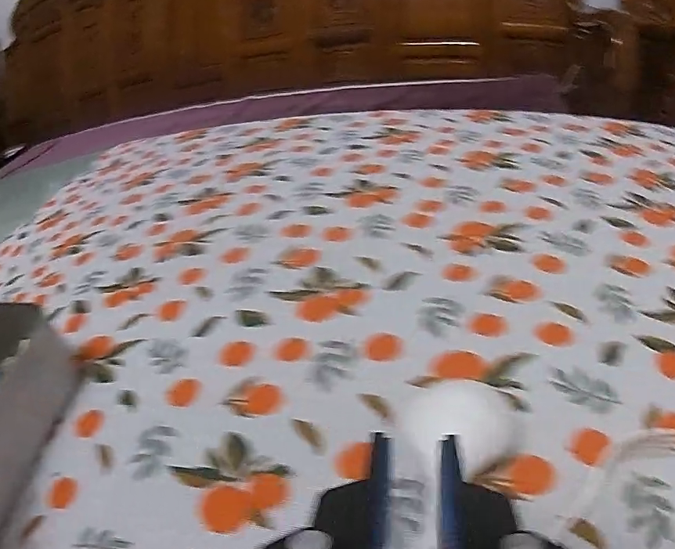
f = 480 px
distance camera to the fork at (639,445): 7.1 inches.
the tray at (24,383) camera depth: 9.3 inches.
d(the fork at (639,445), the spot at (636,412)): 0.8 inches.
